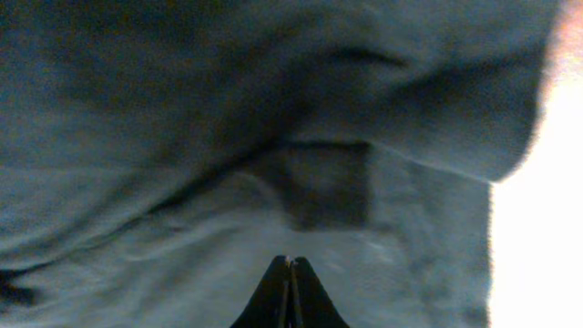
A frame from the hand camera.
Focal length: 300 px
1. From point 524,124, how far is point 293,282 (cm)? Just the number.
8.0
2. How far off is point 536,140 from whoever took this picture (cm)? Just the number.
8.5
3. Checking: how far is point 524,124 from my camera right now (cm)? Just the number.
8.5
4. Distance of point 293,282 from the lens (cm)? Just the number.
7.4
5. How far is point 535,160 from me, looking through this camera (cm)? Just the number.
8.7
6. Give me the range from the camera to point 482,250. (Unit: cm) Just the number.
10.4
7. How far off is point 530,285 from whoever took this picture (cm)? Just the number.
10.2
